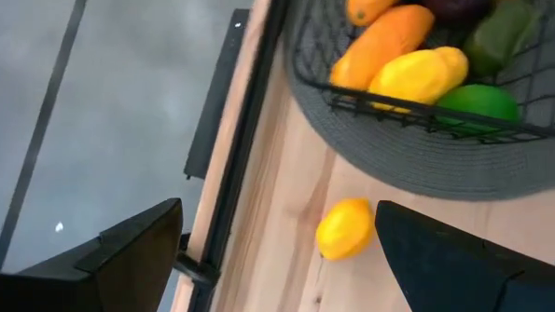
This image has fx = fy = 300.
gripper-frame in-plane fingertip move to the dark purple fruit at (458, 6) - 17.3 cm to the right, then 9.6 cm up
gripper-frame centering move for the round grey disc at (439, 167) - 17.6 cm to the right, then 5.5 cm down
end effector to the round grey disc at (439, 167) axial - 19.4 cm
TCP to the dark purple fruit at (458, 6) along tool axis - 21.2 cm
